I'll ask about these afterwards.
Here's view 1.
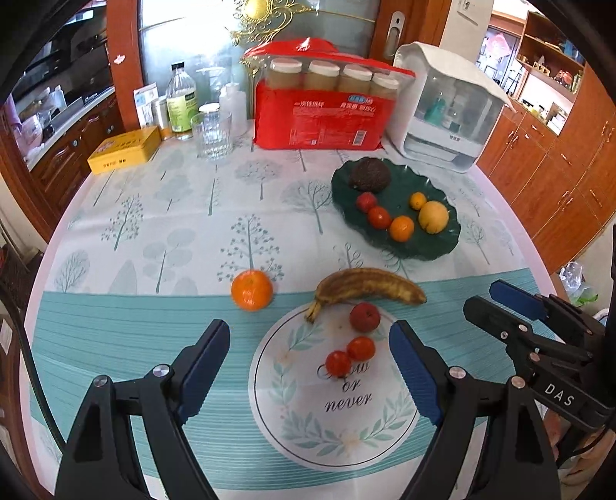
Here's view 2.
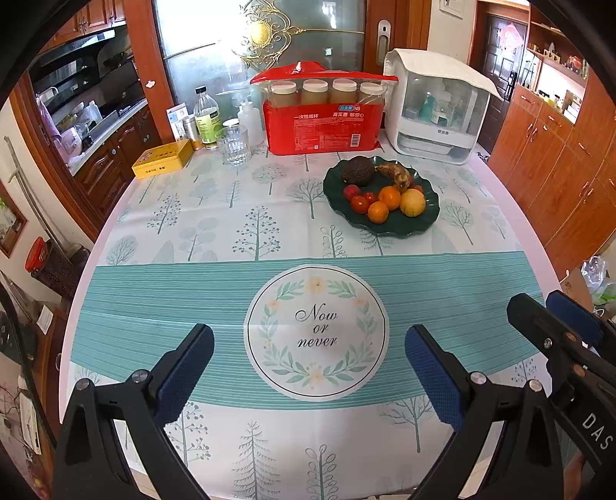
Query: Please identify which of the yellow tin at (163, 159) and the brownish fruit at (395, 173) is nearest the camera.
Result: the brownish fruit
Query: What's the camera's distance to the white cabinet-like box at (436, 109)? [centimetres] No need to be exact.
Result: 44 centimeters
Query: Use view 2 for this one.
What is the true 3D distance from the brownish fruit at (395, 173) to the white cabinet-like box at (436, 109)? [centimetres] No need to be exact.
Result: 27 centimeters
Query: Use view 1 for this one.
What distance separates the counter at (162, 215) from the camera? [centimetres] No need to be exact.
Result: 33 centimeters
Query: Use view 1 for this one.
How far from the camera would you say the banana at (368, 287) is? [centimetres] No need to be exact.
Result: 27 centimeters
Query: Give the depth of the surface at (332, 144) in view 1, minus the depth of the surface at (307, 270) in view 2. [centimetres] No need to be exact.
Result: 9 centimeters
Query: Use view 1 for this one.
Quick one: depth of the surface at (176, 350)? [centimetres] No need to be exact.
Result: 22 centimeters
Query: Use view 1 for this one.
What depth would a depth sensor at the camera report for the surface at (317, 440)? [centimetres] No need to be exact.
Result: 19 centimeters
